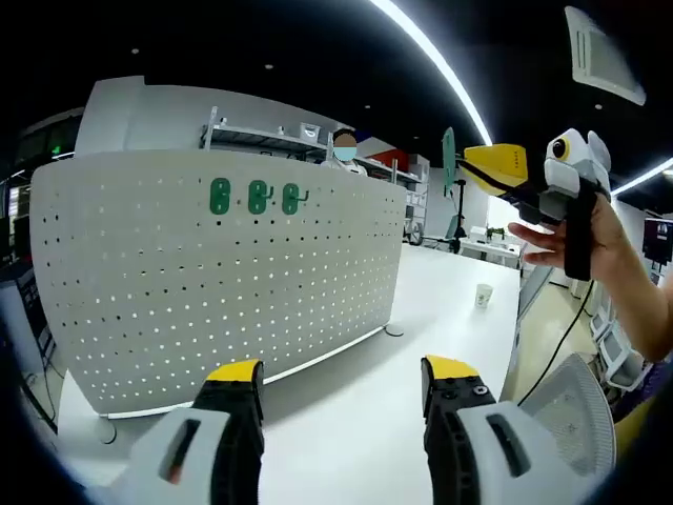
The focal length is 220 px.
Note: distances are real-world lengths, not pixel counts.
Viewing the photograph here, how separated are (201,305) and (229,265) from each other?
6.6cm

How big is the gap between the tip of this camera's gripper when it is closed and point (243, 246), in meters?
0.201

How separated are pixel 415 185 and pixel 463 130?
5.857 feet

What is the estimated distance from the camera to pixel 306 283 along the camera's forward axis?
1.173ft

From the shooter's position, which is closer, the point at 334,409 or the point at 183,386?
the point at 183,386

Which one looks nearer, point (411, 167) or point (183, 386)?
point (183, 386)

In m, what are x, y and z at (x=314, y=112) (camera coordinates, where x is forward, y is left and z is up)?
(3.027, 0.416, 2.340)

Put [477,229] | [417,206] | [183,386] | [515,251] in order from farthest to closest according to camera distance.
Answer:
[417,206], [477,229], [515,251], [183,386]

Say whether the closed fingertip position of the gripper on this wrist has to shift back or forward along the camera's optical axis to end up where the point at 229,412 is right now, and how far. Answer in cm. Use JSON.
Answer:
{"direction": "back", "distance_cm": 6.4}

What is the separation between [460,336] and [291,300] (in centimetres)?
47.8

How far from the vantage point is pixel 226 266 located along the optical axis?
25.8 centimetres

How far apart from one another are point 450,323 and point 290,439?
0.555m

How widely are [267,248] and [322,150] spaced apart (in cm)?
282.3

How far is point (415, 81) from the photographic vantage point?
2055 mm

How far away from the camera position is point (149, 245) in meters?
0.182

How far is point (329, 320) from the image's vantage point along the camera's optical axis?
1.367 feet

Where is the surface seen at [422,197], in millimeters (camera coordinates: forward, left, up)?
(4670, -1841, 1353)

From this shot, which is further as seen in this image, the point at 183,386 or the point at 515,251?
the point at 515,251

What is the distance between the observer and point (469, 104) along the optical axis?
1.949 m

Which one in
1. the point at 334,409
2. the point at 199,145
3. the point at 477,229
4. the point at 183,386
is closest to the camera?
the point at 183,386

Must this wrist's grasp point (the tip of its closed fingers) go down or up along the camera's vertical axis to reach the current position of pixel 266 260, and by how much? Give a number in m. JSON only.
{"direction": "up", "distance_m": 0.046}

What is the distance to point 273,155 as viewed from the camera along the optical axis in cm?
274.5

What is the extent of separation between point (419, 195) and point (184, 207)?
4.903 m

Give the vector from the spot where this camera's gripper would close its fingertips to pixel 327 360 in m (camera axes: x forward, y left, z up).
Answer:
(0.305, 0.025, -0.164)

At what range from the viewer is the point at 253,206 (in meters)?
0.267

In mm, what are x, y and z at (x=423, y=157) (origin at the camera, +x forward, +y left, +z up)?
(4917, -2071, 2506)

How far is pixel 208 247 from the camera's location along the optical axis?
0.775 feet
